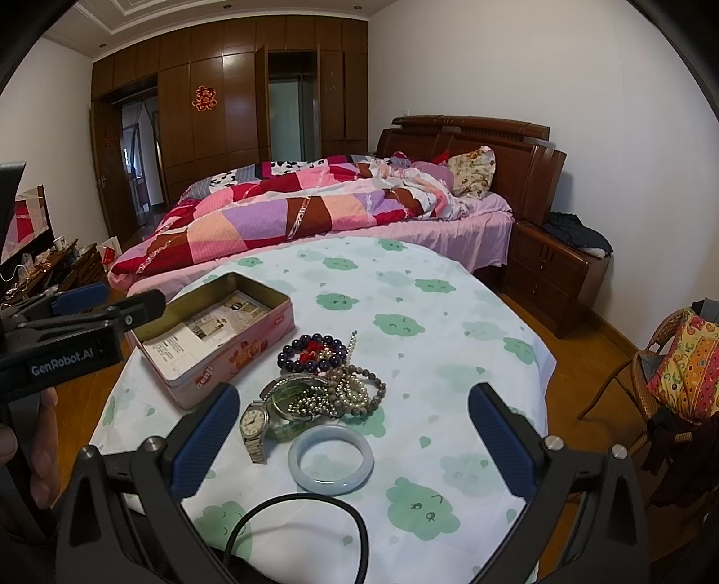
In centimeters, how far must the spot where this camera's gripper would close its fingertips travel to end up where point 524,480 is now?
8.9

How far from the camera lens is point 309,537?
15.3cm

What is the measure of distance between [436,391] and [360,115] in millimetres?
3789

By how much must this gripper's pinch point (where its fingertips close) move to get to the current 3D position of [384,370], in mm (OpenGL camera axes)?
(38, -37, -184)

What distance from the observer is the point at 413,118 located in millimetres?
2148

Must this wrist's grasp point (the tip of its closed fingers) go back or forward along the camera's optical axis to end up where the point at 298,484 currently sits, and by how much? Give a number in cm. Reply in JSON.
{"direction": "forward", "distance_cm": 6.6}

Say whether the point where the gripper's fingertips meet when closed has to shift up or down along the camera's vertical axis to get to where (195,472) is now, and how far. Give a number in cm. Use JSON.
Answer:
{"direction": "down", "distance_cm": 1.7}

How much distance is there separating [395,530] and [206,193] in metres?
1.852

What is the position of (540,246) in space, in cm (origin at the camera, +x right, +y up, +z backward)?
(99.4, 31.8, -117.2)

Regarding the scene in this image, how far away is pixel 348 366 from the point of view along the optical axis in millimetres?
295

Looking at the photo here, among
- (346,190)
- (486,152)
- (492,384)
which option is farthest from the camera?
(486,152)

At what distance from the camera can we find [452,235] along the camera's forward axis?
1.207 meters

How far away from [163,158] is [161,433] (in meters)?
3.480

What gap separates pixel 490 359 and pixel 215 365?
0.323 metres

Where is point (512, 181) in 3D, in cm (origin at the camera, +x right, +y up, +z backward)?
(97.7, 76.3, -133.5)

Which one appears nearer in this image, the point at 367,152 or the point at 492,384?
the point at 492,384

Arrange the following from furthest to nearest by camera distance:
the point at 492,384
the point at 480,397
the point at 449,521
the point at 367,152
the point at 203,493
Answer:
the point at 367,152 > the point at 492,384 > the point at 203,493 > the point at 449,521 > the point at 480,397

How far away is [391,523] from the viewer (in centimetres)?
15.9

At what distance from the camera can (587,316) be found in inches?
48.05

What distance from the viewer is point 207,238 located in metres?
0.893

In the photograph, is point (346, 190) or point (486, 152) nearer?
point (346, 190)

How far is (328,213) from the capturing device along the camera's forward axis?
3.523ft

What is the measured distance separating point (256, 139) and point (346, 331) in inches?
131.04

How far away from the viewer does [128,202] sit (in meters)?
2.757

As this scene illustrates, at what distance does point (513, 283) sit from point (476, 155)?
85.1 cm

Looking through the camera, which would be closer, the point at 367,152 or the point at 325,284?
the point at 325,284

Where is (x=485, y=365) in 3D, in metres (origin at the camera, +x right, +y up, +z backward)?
(0.162, -0.071, -0.298)
